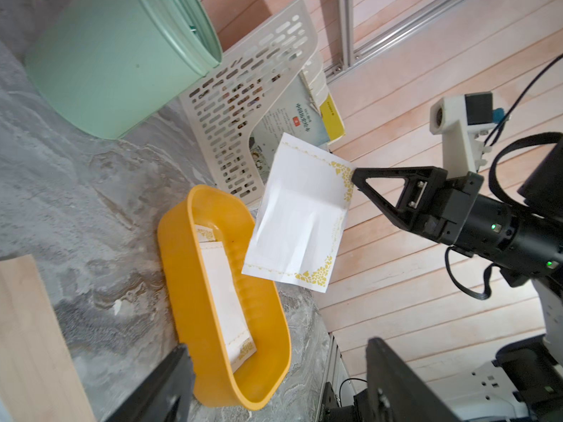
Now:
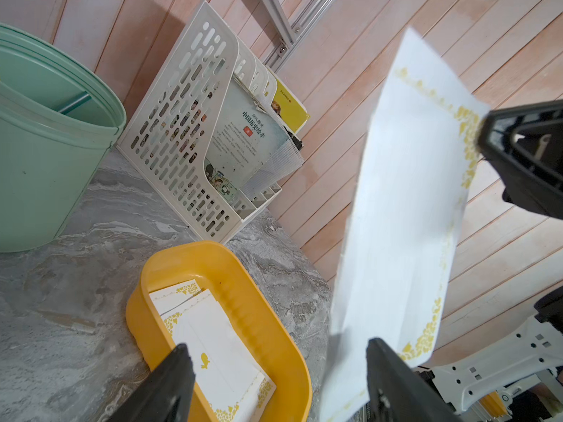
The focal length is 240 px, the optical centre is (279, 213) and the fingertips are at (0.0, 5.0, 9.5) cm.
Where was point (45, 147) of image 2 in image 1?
[163, 51]
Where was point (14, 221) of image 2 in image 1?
[104, 104]
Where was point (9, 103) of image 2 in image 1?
[158, 3]
